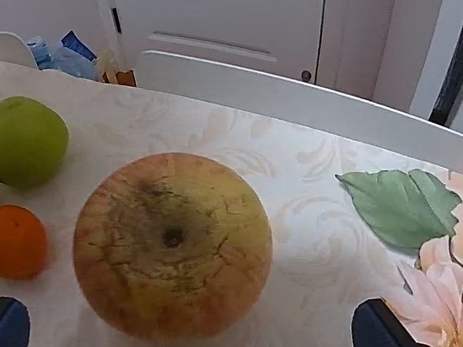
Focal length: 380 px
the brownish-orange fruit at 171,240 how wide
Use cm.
6.6 centimeters
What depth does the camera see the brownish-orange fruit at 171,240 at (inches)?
4.6 inches
